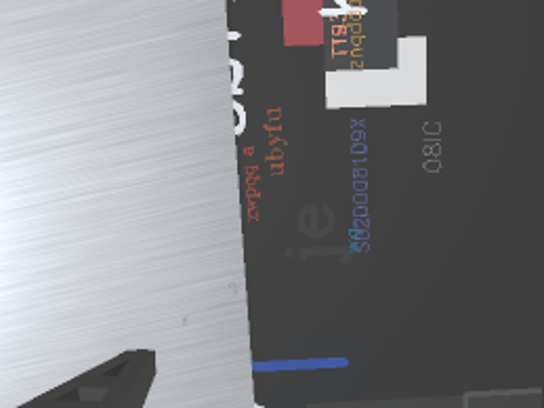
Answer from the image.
What's the depth to the box at (410, 242)?
(a) 9.1 inches
(b) 2.9 inches
(c) 5.1 inches
c

Calculate the distance from the box at (410, 242) to the point at (99, 299).
(a) 4.5 inches
(b) 8.5 inches
a

Checking: how far is the point at (3, 112) from my camera right now?
(a) 15.6 inches
(b) 7.8 inches
(c) 3.9 inches
b

What's the distance to the point at (99, 299) from the camera position?
(a) 17.8 inches
(b) 8.5 inches
b

In terms of distance to the camera, which is greater: the point at (442, 78) or the point at (129, 263)?
(a) the point at (442, 78)
(b) the point at (129, 263)
b

How far is the point at (471, 11) from where the picture was taken?
(a) 0.8 inches
(b) 4.6 inches
(c) 1.4 inches
(d) 2.6 inches
b

